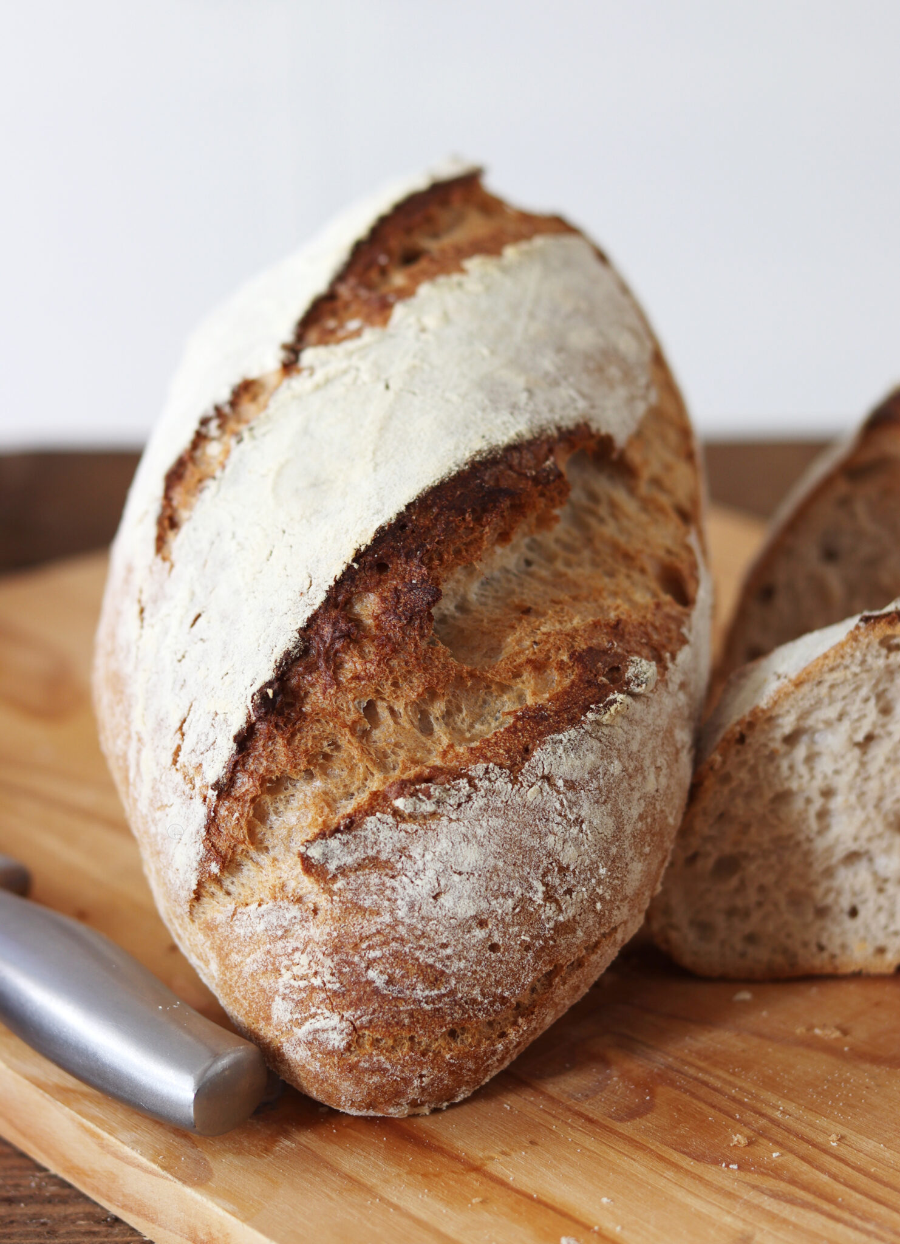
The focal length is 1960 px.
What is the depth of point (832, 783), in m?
0.48
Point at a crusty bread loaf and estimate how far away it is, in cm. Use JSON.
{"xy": [408, 645], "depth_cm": 43.9}
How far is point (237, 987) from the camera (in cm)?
44.0
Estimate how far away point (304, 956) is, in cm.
42.8
